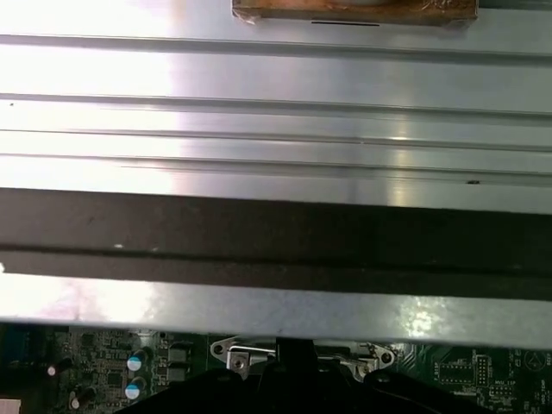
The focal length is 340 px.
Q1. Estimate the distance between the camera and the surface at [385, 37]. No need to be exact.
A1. About 22 cm.

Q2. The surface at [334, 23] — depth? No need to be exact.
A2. About 22 cm.

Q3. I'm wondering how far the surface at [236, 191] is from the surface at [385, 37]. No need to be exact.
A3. About 14 cm.

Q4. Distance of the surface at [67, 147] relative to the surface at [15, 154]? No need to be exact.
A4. About 4 cm.

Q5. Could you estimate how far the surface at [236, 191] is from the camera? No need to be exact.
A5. About 23 cm.

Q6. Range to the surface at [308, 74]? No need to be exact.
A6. About 23 cm.

